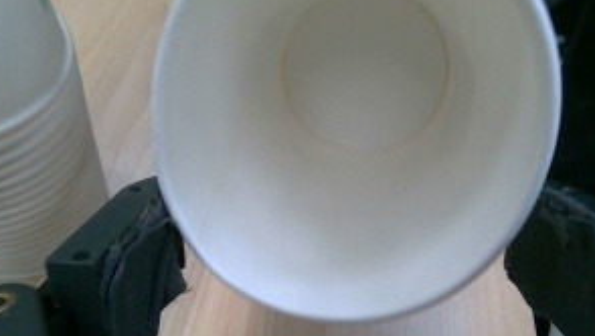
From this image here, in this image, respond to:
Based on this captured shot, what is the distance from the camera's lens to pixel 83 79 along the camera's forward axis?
0.851ft

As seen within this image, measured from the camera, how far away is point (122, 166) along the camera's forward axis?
0.761 ft

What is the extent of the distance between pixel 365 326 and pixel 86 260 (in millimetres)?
172

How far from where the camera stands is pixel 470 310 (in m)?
0.23

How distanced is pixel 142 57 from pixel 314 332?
0.645ft

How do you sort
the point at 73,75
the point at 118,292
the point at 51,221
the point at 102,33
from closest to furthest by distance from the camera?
1. the point at 118,292
2. the point at 73,75
3. the point at 51,221
4. the point at 102,33

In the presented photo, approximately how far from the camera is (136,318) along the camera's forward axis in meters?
0.08

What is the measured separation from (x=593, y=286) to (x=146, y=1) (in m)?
0.32

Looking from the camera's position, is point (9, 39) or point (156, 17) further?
point (156, 17)

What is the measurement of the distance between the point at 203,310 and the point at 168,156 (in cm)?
14.1

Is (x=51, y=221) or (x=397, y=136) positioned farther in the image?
(x=51, y=221)

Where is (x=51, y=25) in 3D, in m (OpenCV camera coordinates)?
(-0.072, -0.041, 0.130)

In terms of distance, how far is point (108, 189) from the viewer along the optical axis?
0.22 metres

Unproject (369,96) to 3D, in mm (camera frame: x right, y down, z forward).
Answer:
(18, -17, 109)

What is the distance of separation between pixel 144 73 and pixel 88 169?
11.5 cm

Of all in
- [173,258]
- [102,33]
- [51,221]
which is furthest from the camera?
[102,33]

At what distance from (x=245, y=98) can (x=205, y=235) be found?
3.2cm

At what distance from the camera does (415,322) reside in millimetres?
218

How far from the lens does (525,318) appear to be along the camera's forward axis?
0.23 m

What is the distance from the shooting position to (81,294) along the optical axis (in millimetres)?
65

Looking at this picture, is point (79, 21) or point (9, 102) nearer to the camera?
point (9, 102)

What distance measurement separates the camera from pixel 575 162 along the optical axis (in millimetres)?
331

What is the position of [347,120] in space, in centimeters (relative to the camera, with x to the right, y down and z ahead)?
(1.3, -1.2, 11.3)
